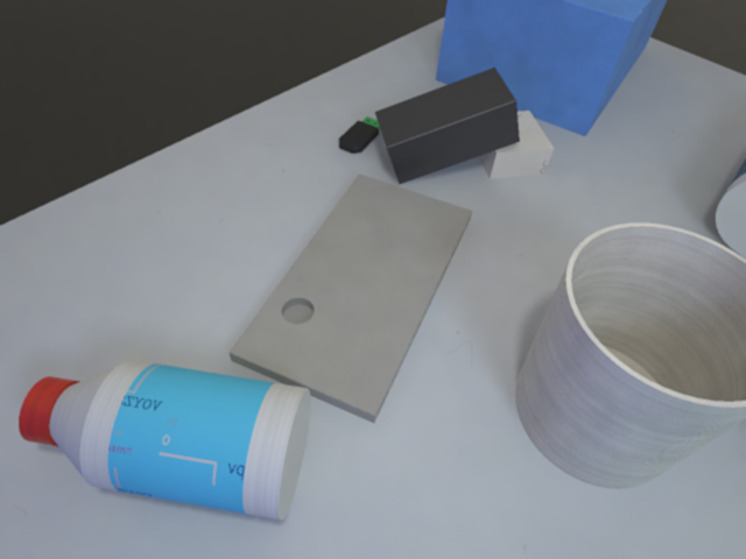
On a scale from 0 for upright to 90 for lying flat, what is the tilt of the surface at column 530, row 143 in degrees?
89

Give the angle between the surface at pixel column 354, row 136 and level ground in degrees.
1

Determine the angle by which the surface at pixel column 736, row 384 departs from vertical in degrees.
2

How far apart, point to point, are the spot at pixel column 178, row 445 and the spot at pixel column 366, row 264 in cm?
16.4

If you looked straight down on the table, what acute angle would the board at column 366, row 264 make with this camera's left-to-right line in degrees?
66

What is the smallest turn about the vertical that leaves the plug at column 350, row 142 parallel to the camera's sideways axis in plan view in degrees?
60

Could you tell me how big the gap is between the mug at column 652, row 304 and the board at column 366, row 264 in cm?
6.3

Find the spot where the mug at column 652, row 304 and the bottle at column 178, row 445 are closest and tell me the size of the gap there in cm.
11.0

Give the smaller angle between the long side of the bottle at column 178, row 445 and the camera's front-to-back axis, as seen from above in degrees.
85

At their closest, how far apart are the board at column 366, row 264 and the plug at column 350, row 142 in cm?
3.2

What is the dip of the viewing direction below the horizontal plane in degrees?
50

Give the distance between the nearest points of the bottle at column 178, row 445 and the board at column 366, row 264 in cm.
1.7

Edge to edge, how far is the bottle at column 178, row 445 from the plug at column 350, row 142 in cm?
22.5

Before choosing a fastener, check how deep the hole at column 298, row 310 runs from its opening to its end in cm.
0.7

